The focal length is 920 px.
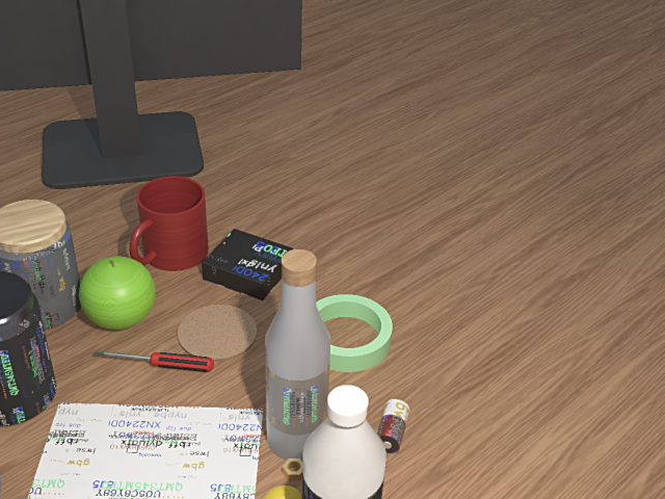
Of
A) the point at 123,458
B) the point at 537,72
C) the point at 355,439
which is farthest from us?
the point at 537,72

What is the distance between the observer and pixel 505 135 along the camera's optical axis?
1.396 meters

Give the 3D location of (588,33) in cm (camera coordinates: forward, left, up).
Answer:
(169.0, -47.4, 39.9)

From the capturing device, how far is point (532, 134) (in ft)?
4.598

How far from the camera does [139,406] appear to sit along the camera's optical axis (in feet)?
3.117

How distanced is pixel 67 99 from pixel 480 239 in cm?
69.1

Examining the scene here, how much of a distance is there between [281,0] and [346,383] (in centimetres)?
54.5

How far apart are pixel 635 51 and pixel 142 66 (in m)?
0.898

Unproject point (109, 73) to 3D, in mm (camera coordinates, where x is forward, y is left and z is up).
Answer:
(1215, 294, 232)

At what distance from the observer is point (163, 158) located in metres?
1.297

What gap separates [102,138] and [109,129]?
0.018m

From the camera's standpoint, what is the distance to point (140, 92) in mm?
1462

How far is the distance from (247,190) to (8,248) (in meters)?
0.381

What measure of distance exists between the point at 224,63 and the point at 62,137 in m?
0.265

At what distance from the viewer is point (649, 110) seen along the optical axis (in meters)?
1.472

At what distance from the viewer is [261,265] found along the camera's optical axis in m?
1.091

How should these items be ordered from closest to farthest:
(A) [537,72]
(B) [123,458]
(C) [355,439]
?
(C) [355,439], (B) [123,458], (A) [537,72]

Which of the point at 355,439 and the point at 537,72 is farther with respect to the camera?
the point at 537,72

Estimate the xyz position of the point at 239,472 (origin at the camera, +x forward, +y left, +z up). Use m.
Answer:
(0.889, 0.090, -0.216)

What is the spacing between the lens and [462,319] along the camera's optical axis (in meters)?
1.070

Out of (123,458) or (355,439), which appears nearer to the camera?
(355,439)

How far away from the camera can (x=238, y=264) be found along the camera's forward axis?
1.091 m
